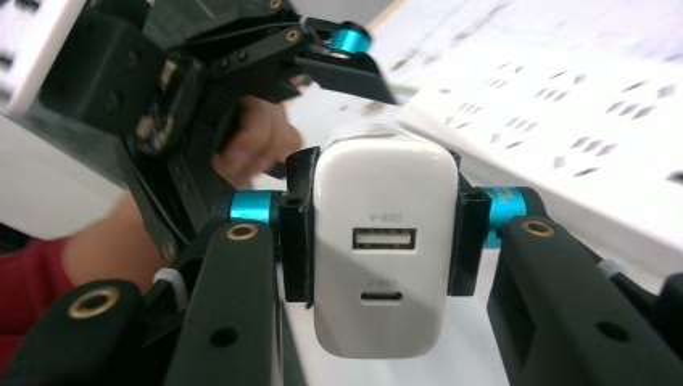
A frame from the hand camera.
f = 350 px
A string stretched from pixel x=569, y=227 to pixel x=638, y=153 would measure 1.8 inches.
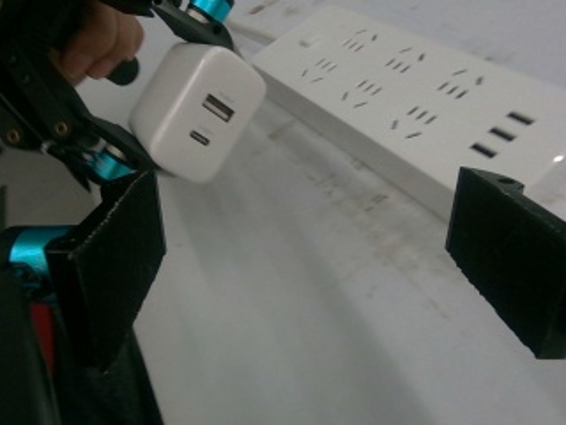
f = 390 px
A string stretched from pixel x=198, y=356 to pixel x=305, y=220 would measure 3.9 inches.
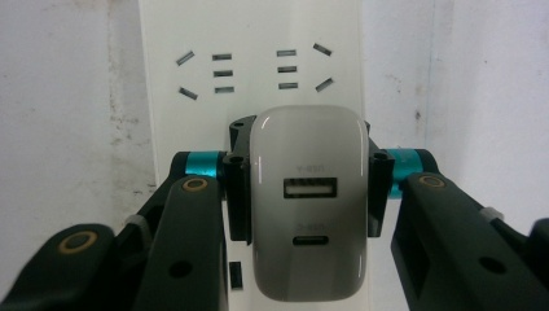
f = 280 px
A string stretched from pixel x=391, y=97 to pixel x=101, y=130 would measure 5.8 inches.
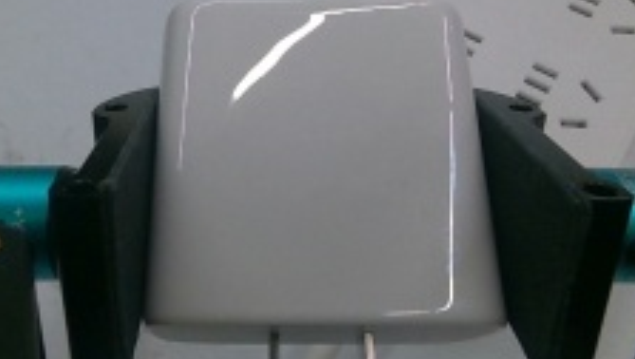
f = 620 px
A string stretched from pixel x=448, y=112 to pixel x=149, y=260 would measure 2.0 inches.
